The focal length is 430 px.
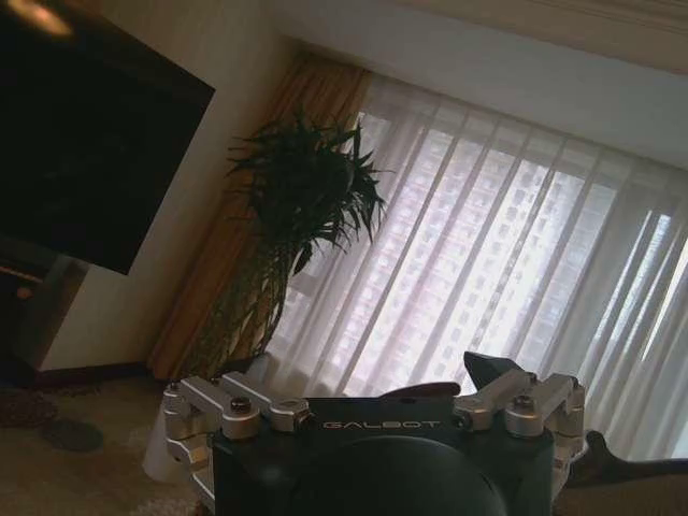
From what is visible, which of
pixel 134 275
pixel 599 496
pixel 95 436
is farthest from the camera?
pixel 134 275

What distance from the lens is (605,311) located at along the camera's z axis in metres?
2.20

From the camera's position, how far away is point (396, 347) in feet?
7.93

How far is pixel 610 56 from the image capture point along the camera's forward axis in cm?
153.0

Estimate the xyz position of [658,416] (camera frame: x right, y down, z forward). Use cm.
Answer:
(154.6, 76.3, 208.3)

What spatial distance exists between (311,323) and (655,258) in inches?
74.92

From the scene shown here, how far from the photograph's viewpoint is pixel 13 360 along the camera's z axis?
6.544ft

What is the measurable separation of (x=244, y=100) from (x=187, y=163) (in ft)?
1.69

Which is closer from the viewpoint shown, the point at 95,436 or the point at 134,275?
the point at 95,436

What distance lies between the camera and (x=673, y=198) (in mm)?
2207

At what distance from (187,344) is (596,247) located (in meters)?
2.39

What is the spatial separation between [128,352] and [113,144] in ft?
4.36

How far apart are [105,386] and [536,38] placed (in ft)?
8.75

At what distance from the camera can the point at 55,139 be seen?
155.6 centimetres

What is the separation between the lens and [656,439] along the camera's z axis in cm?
206.9

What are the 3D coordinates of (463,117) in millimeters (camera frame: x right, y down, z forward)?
(702, -869, 2527)

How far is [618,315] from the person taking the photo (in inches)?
86.04

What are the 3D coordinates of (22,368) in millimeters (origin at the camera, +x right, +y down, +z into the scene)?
(-1538, 500, 1987)

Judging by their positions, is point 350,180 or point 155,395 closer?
point 350,180

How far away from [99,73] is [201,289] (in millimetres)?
1328

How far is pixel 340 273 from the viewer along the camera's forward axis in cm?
257.9

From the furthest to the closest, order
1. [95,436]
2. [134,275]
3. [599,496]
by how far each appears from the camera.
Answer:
[134,275] → [95,436] → [599,496]

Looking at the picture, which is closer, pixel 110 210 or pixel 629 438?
pixel 110 210
